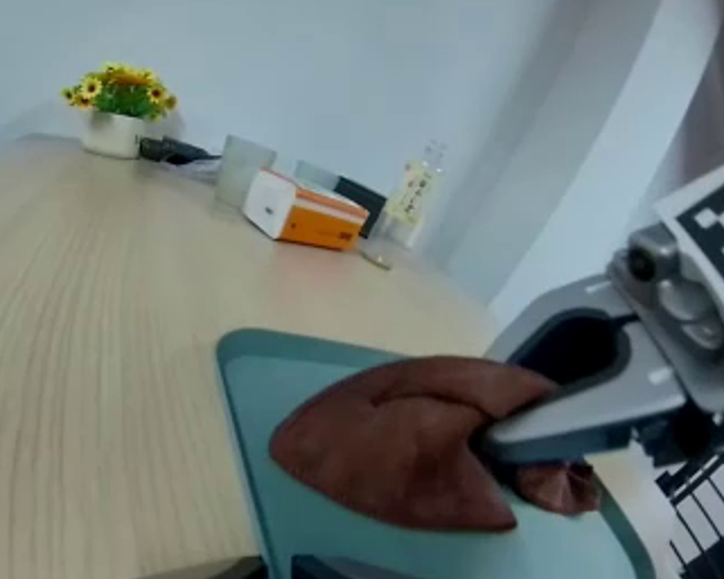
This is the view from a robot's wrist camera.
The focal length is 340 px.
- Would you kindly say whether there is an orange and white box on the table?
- Yes, there is.
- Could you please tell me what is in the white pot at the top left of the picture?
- It is a bunch of yellow flowers with green leaves.
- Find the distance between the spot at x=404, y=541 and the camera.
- roughly 127 mm
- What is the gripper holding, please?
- A brown cloth-like item
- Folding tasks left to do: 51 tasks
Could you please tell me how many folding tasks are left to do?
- There are 51 folding tasks left to do.
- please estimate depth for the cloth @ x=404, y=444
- roughly 146 mm
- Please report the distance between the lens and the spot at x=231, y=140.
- roughly 481 mm
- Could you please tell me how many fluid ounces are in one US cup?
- There are 8 US fluid ounces in one US cup.
